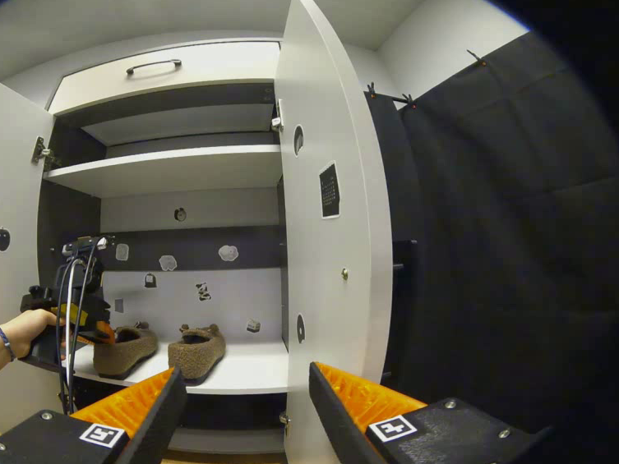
Q1. quick q: the surface at (156, 327) under 20 inches from the cam? Answer yes or no.
A1. No

Q2. quick q: the surface at (148, 53) under 40 inches from the cam? Answer yes or no.
A2. Yes

Q3. quick q: the surface at (166, 152) under 7 inches from the cam? Answer yes or no.
A3. No

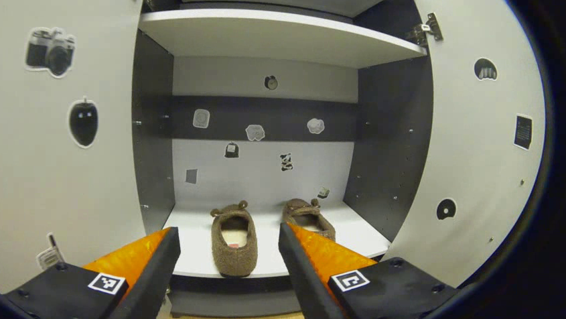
Q4. quick q: the surface at (216, 272) under 11 inches from the cam? Answer yes or no.
A4. No

Q5. quick q: the surface at (218, 76) under 30 inches from the cam? Answer yes or no.
A5. Yes

Q6. quick q: the surface at (206, 230) under 30 inches from the cam? Answer yes or no.
A6. Yes

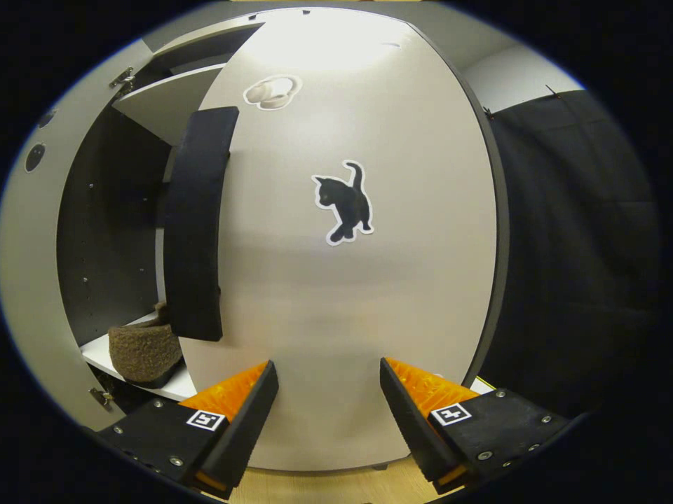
Q7. quick q: the surface at (308, 238) under 3 inches from the cam? Answer yes or no.
A7. No

Q8. quick q: the surface at (456, 282) under 4 inches from the cam? Answer yes or no.
A8. No

Q9. quick q: the wide black handle at (194, 224) under 2.2 inches from the cam? Answer yes or no.
A9. No

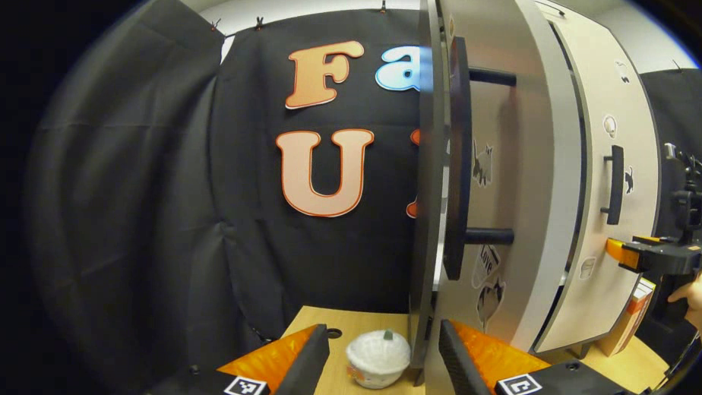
Q10. quick q: the surface at (411, 100) under 10 inches from the cam? Answer yes or no.
A10. No

Q11. quick q: the surface at (238, 190) under 15 inches from the cam? Answer yes or no.
A11. No

Q12. quick q: the surface at (515, 333) under 2 inches from the cam? Answer yes or no.
A12. No

